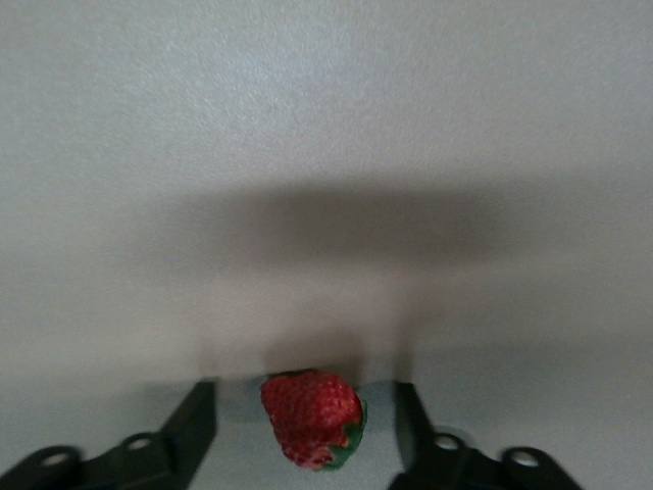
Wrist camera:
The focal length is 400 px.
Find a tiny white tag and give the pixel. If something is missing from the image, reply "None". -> None
How far is it from the surface at (515, 202) over to the surface at (479, 71)? -> Around 0.043 m
In this picture, how far from the camera is the green leafy cap? If something is missing from the image, reply "None". -> Around 0.128 m
